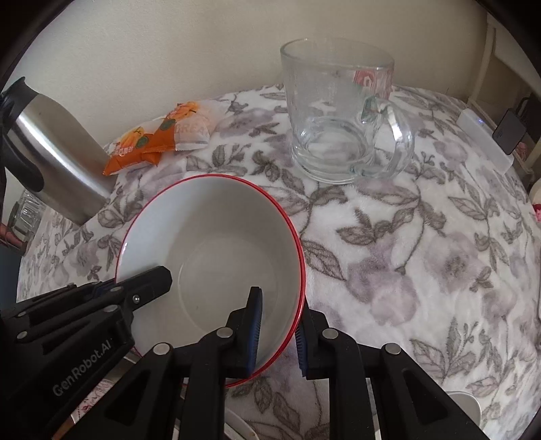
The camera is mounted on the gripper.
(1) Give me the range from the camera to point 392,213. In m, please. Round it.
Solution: 0.16 m
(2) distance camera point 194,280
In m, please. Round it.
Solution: 0.15 m
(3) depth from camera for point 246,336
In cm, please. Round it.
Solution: 8 cm
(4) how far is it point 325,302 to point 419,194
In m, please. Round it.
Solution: 0.14 m
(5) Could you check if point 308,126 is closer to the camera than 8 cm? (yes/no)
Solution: no
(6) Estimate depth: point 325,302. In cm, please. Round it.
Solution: 14 cm
